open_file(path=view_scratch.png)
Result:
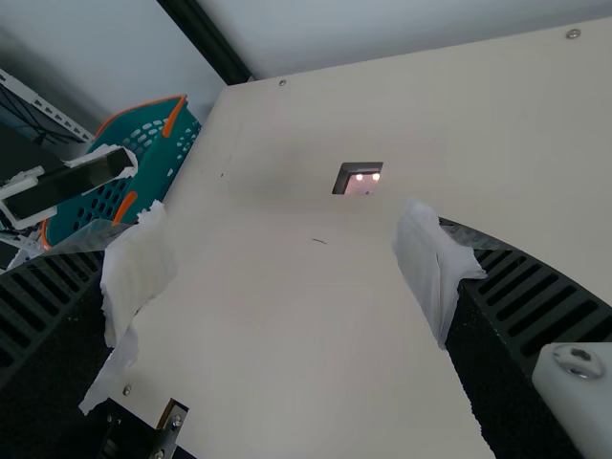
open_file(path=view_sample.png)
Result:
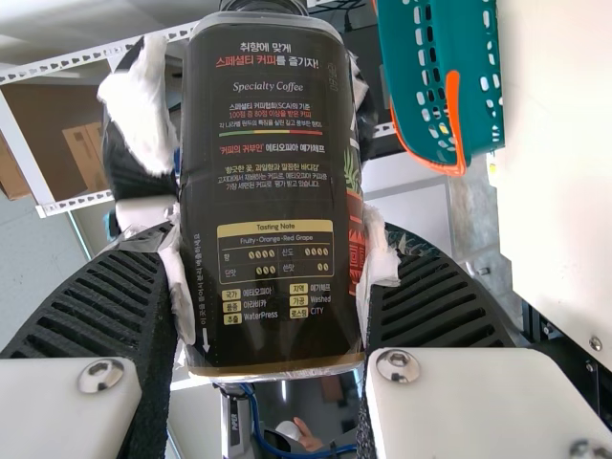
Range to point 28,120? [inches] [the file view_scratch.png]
Its depth is about 44.9 inches.

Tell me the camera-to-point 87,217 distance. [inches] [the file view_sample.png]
Close to 91.8 inches.

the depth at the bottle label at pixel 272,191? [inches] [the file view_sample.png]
3.9 inches or so.

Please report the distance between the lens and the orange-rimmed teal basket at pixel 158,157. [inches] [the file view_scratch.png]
About 27.0 inches from the camera.

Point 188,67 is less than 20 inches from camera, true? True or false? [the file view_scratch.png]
False

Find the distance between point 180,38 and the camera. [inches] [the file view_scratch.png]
I'd estimate 29.9 inches.

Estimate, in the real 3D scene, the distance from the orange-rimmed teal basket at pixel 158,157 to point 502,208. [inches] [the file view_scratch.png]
Approximately 22.5 inches.

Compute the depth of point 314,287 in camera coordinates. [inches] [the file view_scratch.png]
18.1 inches, roughly.

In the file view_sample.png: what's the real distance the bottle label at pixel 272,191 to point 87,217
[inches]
Somewhere around 103.1 inches.

